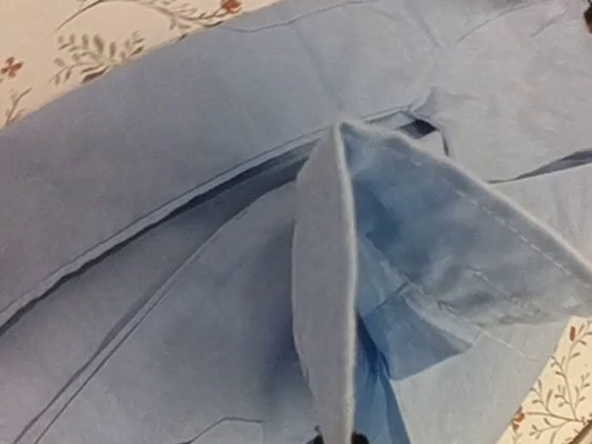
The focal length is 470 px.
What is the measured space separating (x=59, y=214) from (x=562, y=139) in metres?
0.334

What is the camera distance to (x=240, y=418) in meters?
0.222

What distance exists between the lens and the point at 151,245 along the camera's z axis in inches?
8.60

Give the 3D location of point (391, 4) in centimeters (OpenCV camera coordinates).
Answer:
(5.8, -13.6, 26.7)

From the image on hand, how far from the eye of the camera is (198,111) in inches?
8.92

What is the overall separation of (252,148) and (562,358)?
259mm

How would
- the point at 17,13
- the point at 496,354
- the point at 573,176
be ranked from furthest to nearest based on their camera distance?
the point at 573,176 > the point at 496,354 > the point at 17,13

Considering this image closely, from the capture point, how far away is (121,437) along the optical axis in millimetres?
204

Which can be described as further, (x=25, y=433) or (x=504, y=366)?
(x=504, y=366)

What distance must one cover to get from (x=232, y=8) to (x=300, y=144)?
9.5 centimetres

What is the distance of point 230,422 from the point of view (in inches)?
8.66

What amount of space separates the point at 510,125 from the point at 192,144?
0.208m

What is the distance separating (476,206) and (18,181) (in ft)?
0.819

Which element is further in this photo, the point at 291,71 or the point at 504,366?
the point at 504,366

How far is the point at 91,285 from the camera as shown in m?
0.210

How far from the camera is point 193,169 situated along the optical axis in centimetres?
22.3

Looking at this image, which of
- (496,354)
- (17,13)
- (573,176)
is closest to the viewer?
(17,13)

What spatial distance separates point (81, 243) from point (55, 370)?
0.063 meters

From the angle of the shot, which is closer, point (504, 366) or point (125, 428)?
point (125, 428)

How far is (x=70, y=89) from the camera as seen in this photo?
21.8 centimetres

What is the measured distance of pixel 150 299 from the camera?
217mm

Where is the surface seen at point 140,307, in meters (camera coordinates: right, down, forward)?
(-0.075, 0.041, 0.216)

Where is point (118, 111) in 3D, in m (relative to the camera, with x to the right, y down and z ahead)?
(-0.091, -0.055, 0.223)
